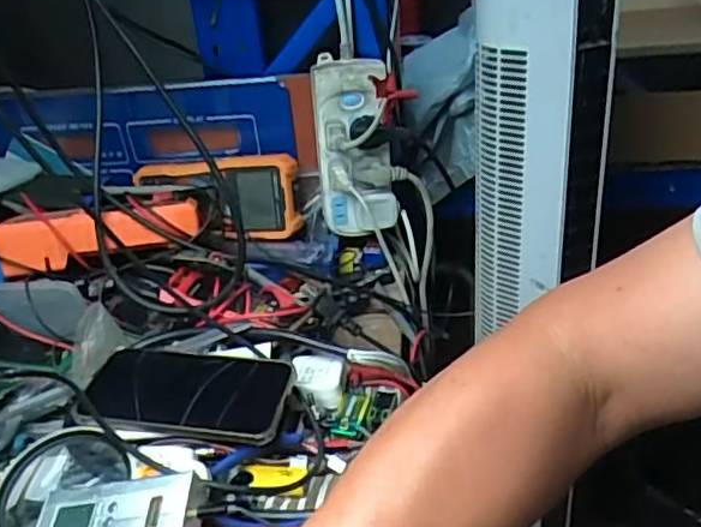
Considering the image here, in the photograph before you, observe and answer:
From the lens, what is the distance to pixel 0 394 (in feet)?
1.945

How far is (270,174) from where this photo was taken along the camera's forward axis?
2.354ft

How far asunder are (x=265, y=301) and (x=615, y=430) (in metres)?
0.375

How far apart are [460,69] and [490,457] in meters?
0.628

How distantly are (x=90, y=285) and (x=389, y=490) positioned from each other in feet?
1.440

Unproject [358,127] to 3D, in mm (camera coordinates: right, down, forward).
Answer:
(8, -138, 711)

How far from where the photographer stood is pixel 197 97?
0.720 metres

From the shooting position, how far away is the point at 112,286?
26.01 inches

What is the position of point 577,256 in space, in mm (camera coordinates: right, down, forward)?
(236, -8, 727)

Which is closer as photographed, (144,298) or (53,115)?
(144,298)

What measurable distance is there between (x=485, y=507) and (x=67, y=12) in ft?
2.113

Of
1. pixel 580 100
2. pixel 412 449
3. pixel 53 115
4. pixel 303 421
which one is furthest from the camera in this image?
pixel 53 115

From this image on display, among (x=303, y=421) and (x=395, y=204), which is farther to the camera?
(x=395, y=204)

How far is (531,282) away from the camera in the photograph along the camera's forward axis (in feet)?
2.527

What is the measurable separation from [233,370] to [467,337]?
1.405ft

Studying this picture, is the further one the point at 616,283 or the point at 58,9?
the point at 58,9

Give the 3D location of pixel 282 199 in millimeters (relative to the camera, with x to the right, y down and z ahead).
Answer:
(-70, -66, 723)

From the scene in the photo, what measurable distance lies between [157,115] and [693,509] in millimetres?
869

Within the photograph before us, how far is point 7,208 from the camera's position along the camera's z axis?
2.254 feet

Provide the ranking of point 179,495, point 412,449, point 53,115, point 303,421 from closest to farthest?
point 412,449 → point 179,495 → point 303,421 → point 53,115

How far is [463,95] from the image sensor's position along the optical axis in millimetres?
848

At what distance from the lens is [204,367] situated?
0.591 m

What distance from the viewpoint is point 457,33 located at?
883 millimetres
